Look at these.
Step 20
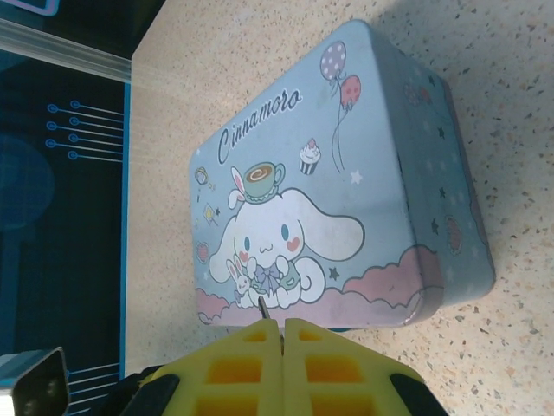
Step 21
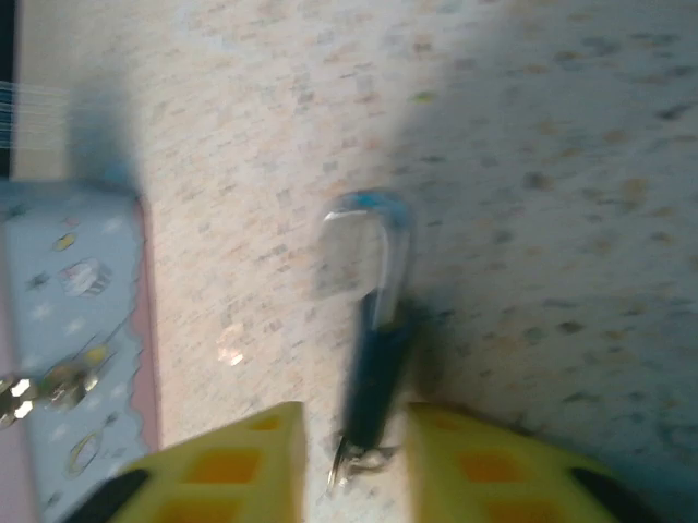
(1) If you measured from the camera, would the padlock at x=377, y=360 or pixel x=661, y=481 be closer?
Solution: pixel x=661, y=481
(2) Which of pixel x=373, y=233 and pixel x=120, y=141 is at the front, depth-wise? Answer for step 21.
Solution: pixel x=373, y=233
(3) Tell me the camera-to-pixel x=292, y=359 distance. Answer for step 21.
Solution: 5 in
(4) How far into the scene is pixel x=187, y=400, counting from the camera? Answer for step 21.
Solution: 8 in
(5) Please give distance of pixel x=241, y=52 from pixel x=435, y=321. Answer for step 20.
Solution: 12 in
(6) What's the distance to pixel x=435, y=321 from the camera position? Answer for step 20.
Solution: 7 in
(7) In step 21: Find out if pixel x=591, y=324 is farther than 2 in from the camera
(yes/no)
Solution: yes
